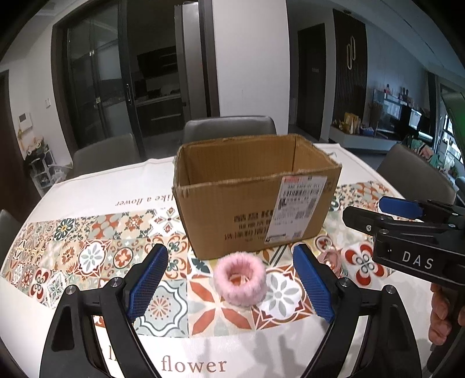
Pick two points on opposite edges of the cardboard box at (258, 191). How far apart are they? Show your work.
Actual size ≈ 20.1 cm
Opposite edges: (249, 136), (268, 247)
Apparent size = √((268 − 249)² + (247 − 136)²) = 113 px
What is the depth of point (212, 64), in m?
1.044
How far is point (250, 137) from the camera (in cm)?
31.9
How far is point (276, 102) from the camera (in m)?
1.277
